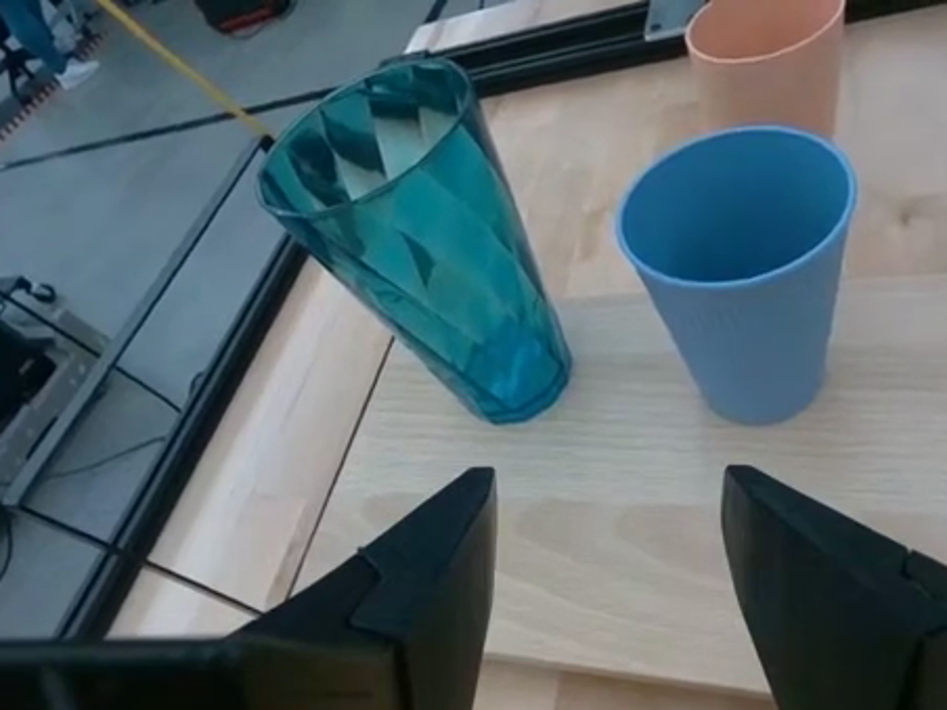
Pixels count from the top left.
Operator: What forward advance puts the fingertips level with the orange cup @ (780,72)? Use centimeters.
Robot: 26.0 cm
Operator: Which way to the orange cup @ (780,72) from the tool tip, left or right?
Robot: right
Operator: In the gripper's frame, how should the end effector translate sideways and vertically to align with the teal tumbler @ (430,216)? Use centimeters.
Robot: 5.3 cm to the left; 2.9 cm up
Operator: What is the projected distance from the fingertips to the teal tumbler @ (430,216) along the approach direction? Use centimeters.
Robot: 14.8 cm
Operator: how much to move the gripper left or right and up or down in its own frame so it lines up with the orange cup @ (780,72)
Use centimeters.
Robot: 10.0 cm to the right; 8.6 cm up
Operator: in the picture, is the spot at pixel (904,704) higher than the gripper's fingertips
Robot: no
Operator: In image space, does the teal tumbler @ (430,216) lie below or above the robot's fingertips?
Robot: above
